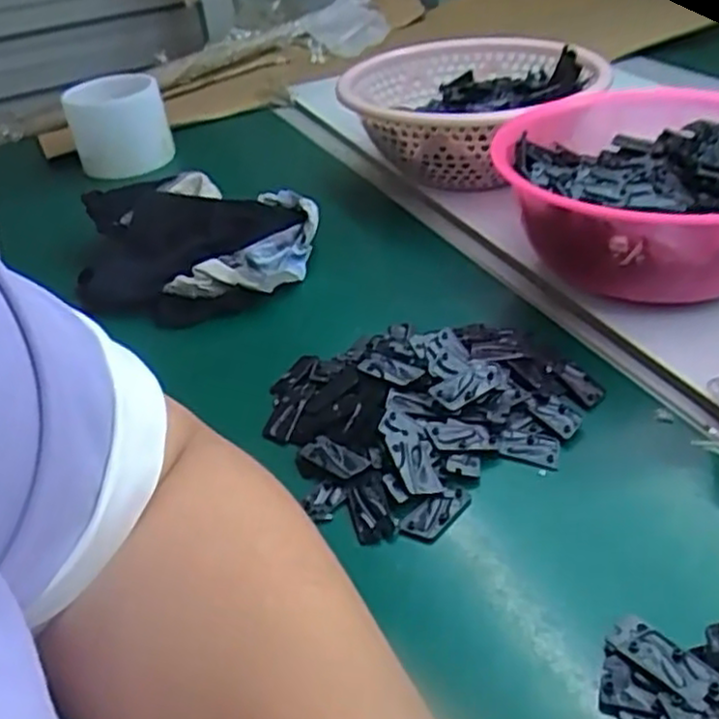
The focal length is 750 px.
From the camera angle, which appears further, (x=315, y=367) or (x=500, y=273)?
(x=500, y=273)

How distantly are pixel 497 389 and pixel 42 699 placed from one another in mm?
257

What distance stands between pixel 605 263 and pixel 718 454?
0.377ft

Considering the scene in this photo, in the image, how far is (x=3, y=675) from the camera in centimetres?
18.5

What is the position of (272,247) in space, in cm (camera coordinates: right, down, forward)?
(-6.0, -7.7, 52.0)

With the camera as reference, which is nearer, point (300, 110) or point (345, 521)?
point (345, 521)

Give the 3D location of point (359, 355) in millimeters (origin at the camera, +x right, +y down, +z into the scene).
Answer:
(0, -2, 427)

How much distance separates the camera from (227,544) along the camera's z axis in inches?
9.39

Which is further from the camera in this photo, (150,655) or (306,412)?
(306,412)

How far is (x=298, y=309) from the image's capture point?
1.672ft

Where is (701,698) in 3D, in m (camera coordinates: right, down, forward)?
(0.115, 0.114, 0.253)

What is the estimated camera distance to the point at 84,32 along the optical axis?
105.1cm

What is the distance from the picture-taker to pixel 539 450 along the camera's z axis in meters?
0.364

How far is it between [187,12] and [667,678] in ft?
3.087

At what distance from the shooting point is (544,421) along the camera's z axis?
0.373 m

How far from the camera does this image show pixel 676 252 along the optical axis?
15.00 inches

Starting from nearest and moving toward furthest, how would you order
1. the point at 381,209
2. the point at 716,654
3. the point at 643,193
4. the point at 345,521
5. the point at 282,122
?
1. the point at 716,654
2. the point at 345,521
3. the point at 643,193
4. the point at 381,209
5. the point at 282,122

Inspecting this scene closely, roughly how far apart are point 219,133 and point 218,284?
0.364m

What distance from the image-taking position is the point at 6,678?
0.609ft

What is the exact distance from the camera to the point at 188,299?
1.617 feet

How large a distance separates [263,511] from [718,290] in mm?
294

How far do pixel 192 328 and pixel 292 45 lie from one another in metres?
0.551

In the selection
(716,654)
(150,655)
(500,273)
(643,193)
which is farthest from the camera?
(500,273)
